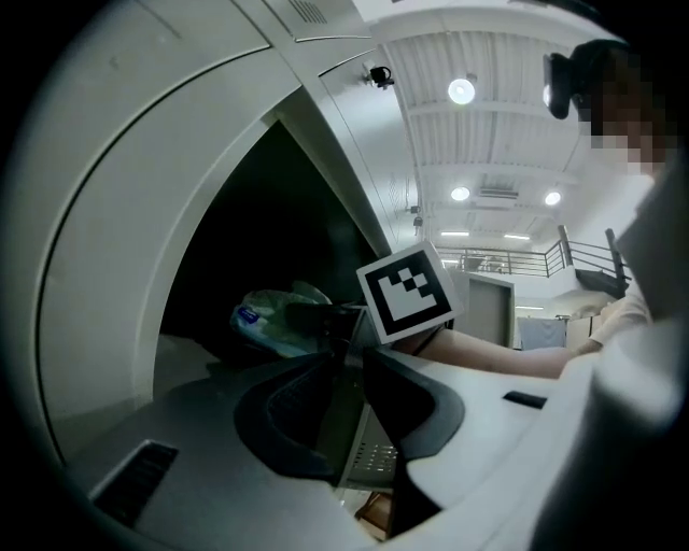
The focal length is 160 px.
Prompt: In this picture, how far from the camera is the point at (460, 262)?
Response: The point at (460, 262) sits about 177.8 inches away.

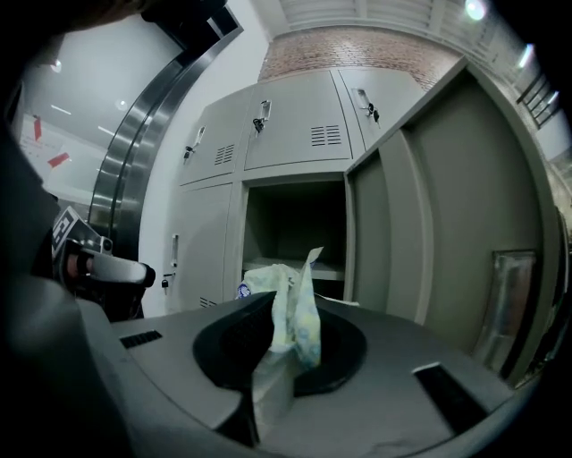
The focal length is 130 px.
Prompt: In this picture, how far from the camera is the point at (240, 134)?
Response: The point at (240, 134) sits about 13.9 inches away.

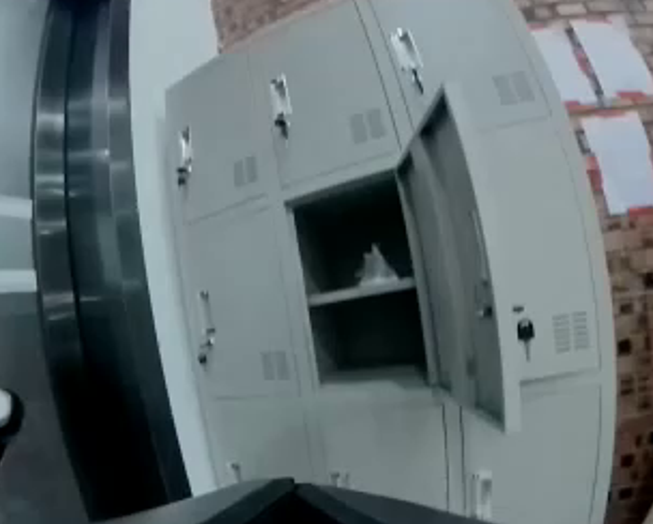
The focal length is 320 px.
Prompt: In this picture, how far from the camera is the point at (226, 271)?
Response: The point at (226, 271) sits about 29.5 inches away.

